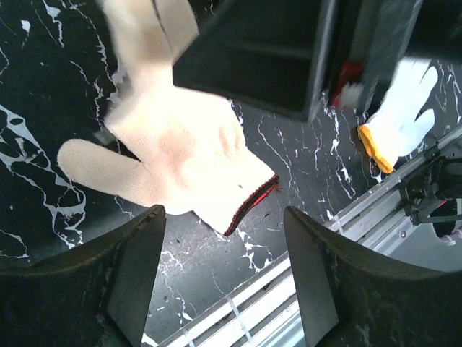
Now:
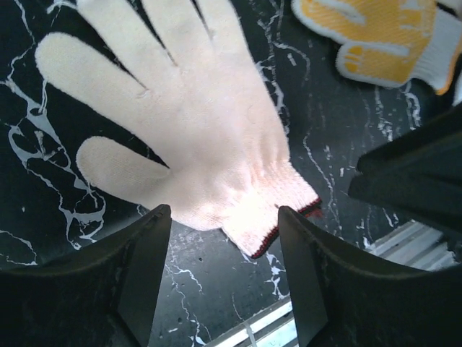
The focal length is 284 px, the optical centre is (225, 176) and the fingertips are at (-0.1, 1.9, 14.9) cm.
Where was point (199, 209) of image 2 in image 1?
[171, 195]
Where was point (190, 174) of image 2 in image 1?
[159, 165]
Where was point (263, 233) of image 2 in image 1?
[232, 212]
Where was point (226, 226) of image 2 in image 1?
[197, 209]
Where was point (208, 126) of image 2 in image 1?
[171, 123]
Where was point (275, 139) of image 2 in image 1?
[231, 129]
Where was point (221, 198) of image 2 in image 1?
[190, 184]
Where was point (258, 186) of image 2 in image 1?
[221, 170]
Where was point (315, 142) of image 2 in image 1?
[268, 128]
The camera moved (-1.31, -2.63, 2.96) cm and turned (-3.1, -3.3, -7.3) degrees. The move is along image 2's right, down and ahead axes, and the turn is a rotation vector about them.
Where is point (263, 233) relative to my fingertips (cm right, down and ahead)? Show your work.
Same point in image 1: (232, 212)
Lens distortion: small
Corrected for the turn = (232, 212) rotated by (3.1, 3.3, 7.3) degrees = (245, 198)
Parallax in y = 198 - 233 = -35 px
Pixels from centre = 198 - 176 = 22 px
Depth = (focal length · move down - pixels from centre · move ahead) / parallax = (284 · (-2.63) - 22 · 2.96) / (-35) = (-746.92 - 65.12) / (-35) = -812.04 / (-35) = 23.2 cm
Right of the camera = (x - centre x) · depth / focal length = (263 - 225) · 23.2 / 284 = 3.1 cm
Down from the camera = (y - centre y) · depth / focal length = (233 - 176) · 23.2 / 284 = 4.7 cm
From the fingertips = (right, down, depth) - fingertips = (3.1, 4.7, 23.2) - (-0.1, 1.9, 14.9) = (3.2, 2.8, 8.3) cm
Is that point where the fingertips would close? no
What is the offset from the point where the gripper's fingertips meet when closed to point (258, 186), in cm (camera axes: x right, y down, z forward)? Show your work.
Same point in image 1: (221, 170)
Lens distortion: small
Corrected for the turn = (221, 170) rotated by (3.1, 3.3, 7.3) degrees = (239, 155)
Parallax in y = 155 - 186 = -31 px
Pixels from centre = 155 - 176 = -21 px
Depth = (focal length · move down - pixels from centre · move ahead) / parallax = (284 · (-2.63) - (-21) · 2.96) / (-31) = (-746.92 - (-62.16)) / (-31) = -684.76 / (-31) = 22.1 cm
Right of the camera = (x - centre x) · depth / focal length = (258 - 225) · 22.1 / 284 = 2.6 cm
Down from the camera = (y - centre y) · depth / focal length = (186 - 176) · 22.1 / 284 = 0.8 cm
From the fingertips = (right, down, depth) - fingertips = (2.6, 0.8, 22.1) - (-0.1, 1.9, 14.9) = (2.7, -1.1, 7.2) cm
Is that point where the fingertips would close? no
